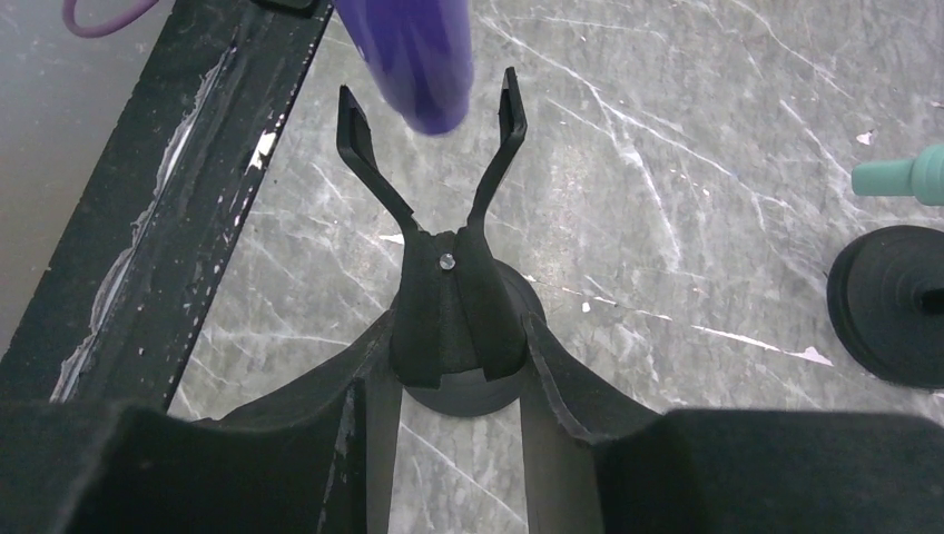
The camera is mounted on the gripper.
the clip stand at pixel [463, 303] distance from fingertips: 3 cm
